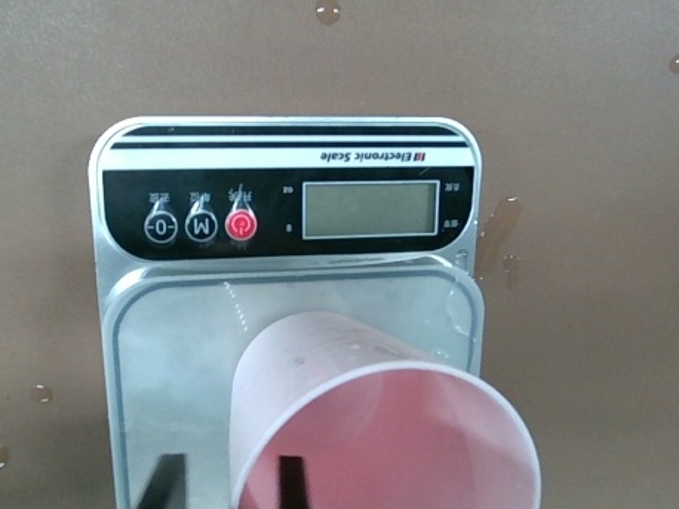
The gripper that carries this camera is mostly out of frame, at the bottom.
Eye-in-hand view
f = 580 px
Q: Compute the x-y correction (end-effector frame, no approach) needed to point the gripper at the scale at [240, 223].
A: 0.0 in right / 3.0 in up
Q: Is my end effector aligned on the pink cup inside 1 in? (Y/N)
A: N
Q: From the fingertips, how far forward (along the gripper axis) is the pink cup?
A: 1.5 in
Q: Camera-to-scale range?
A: 8.4 in
